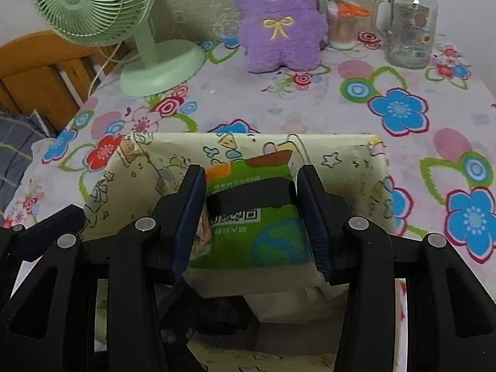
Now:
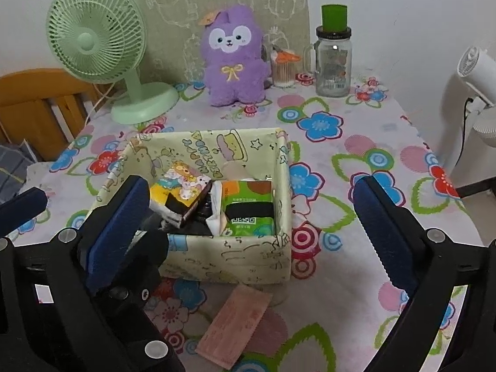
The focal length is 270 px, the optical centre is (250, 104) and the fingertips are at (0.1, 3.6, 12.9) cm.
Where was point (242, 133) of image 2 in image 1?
[309, 143]
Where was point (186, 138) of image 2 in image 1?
[209, 145]
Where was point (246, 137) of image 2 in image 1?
[316, 149]
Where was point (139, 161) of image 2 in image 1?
[136, 176]
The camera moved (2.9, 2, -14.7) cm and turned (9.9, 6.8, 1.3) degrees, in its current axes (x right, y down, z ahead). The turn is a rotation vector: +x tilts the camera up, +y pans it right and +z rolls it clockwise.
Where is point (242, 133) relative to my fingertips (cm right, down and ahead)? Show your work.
Match in image 1: (309, 143)
Lens distortion: small
Corrected for the turn = (309, 143) rotated by (-9.9, -6.8, -1.3) degrees = (279, 190)
Shift in y = 190 − 133 = 57 px
Pixels from centre = 190 − 104 = 86 px
Depth = (focal length × move down − pixels from centre × move ahead) / shift = (270 × 2 − 86 × (-14.7)) / 57 = (540 − (-1264.2)) / 57 = 1804.2 / 57 = 31.7 cm
Right of the camera = (x − centre x) × depth / focal length = (242 − 250) × 31.7 / 270 = -0.9 cm
Down from the camera = (y − centre y) × depth / focal length = (133 − 104) × 31.7 / 270 = 3.4 cm
Offset = (right, down, depth) − fingertips = (-0.9, 3.4, 31.7) − (0.1, 3.6, 12.9) = (-1.0, -0.2, 18.8) cm
Between the fingers? no
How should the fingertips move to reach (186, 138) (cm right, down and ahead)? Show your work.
Match in image 1: (209, 145)
Lens distortion: small
Corrected for the turn = (209, 145) rotated by (-9.9, -6.8, -1.3) degrees = (174, 198)
Shift in y = 198 − 138 = 60 px
Pixels from centre = 198 − 104 = 94 px
Depth = (focal length × move down − pixels from centre × move ahead) / shift = (270 × 2 − 94 × (-14.7)) / 60 = (540 − (-1381.8)) / 60 = 1921.8 / 60 = 32.0 cm
Right of the camera ≈ -7.8 cm
Down from the camera ≈ 4.1 cm
Offset = (right, down, depth) − fingertips = (-7.8, 4.1, 32.0) − (0.1, 3.6, 12.9) = (-7.9, 0.5, 19.1) cm
Between the fingers? no
